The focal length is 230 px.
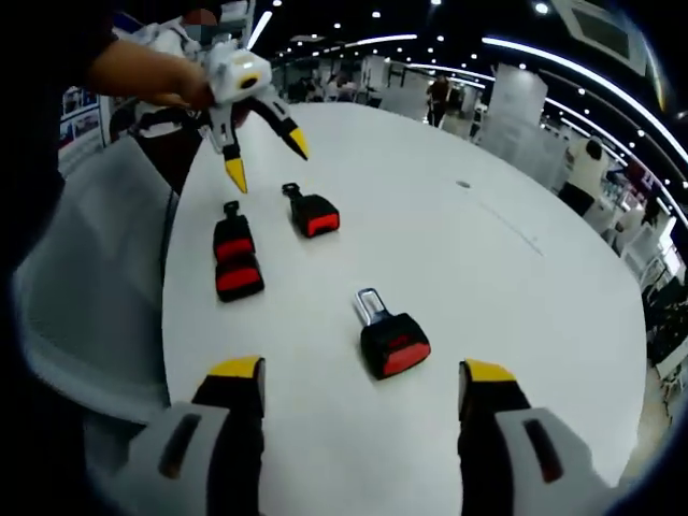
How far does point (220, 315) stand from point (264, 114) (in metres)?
0.265

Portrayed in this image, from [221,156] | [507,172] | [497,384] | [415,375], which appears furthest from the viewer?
[507,172]

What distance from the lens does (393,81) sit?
12.691ft

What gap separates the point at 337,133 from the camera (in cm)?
69.6

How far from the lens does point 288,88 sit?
13.078ft

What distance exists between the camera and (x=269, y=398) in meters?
0.155

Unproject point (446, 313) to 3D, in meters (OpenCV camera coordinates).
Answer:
(0.104, 0.055, 0.230)

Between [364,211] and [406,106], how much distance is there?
2230mm

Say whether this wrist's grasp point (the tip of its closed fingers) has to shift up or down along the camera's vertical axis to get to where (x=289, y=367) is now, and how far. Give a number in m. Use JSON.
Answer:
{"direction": "down", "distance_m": 0.028}

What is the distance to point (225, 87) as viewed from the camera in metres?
0.176

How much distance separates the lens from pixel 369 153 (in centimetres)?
56.0

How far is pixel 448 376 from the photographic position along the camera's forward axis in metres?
0.180

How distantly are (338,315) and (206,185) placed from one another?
0.407 metres

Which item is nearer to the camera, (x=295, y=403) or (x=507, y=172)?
(x=295, y=403)

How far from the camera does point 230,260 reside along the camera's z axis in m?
0.218

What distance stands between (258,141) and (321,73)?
514.0 cm

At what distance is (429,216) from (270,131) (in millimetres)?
698

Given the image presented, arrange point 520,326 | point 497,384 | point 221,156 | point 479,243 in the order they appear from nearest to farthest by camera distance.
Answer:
point 497,384 < point 520,326 < point 479,243 < point 221,156

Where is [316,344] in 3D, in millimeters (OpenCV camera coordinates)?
(-32, 73, 196)

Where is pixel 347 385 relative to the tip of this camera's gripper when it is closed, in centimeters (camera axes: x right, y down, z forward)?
(-0.8, 4.1, 4.7)

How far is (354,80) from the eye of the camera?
3.885m

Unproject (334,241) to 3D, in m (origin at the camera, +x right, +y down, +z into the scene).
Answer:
(-0.022, -0.029, 0.295)

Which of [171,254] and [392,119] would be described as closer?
[171,254]

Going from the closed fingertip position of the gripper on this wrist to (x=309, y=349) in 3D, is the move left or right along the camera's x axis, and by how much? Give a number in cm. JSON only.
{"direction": "left", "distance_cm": 4.2}

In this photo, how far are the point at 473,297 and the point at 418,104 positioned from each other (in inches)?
96.77

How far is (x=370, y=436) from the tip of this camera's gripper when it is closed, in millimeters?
78

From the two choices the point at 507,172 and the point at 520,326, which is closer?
the point at 520,326
